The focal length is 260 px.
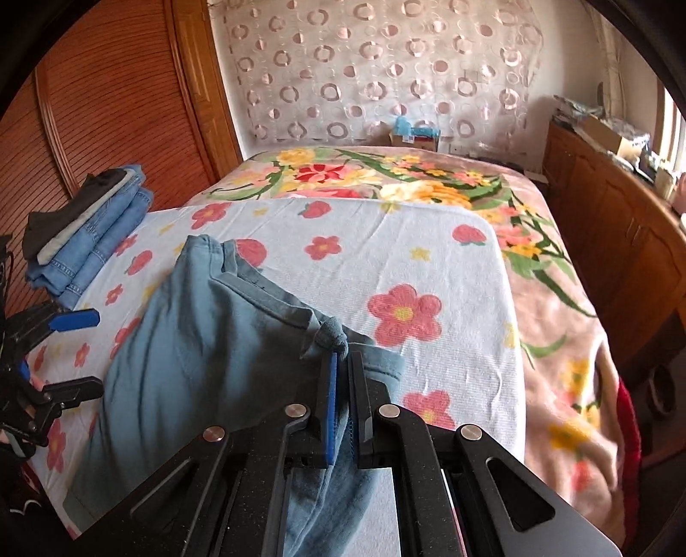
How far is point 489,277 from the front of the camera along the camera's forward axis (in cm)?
19.2

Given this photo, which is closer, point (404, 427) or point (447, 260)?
point (404, 427)

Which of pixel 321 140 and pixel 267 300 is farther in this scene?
pixel 321 140

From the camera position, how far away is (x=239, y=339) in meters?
0.150

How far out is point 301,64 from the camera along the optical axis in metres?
1.236

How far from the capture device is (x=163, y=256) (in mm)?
274

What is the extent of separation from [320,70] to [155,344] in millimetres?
1805

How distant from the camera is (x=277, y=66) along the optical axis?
1.245 m

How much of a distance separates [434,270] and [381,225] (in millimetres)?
80

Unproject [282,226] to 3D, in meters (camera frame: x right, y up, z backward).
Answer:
(-0.059, 0.077, -0.280)

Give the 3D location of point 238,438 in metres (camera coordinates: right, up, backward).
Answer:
(-0.029, -0.041, -0.071)

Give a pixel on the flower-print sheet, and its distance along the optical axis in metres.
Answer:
(386, 257), 0.223 metres

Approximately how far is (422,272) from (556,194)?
141.6 centimetres

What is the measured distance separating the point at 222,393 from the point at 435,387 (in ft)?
0.373

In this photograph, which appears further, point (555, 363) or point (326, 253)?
point (555, 363)

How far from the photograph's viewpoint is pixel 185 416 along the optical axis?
0.410 feet

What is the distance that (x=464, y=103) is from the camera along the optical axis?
1.262 m

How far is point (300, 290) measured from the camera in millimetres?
205
